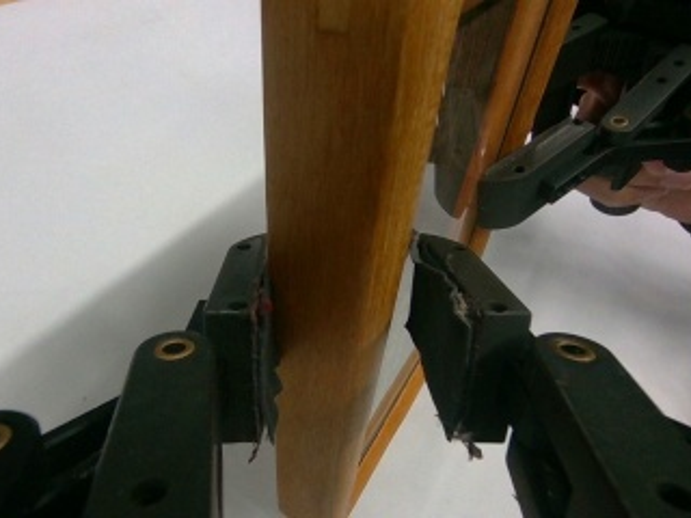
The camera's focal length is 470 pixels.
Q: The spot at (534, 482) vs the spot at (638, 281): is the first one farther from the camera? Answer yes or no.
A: No
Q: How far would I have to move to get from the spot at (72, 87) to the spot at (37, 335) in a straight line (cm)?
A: 17.7 cm
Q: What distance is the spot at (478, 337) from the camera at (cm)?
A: 7.4 cm
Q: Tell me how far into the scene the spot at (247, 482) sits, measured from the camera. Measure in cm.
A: 17.1 cm
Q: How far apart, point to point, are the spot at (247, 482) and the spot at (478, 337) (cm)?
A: 13.3 cm
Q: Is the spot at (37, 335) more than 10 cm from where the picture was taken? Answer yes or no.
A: Yes
